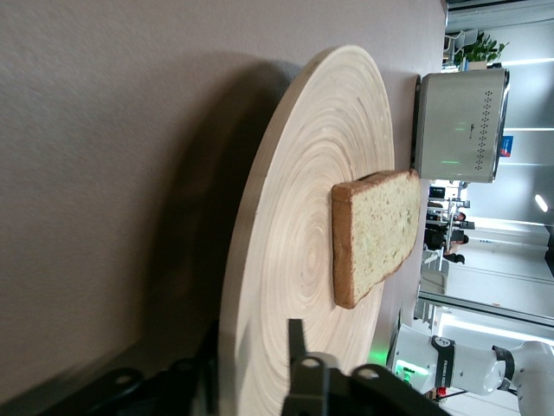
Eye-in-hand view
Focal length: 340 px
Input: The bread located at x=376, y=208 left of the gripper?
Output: No
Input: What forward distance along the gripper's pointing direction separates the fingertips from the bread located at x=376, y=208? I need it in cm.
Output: 14.8 centimetres
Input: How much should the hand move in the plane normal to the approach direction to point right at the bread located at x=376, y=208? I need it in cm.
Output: Right by 9.8 centimetres, up by 5.3 centimetres
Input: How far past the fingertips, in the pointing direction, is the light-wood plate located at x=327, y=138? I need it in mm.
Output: 83 millimetres
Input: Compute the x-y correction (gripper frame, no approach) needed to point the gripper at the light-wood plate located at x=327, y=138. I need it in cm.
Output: Right by 4.4 centimetres, up by 10.7 centimetres
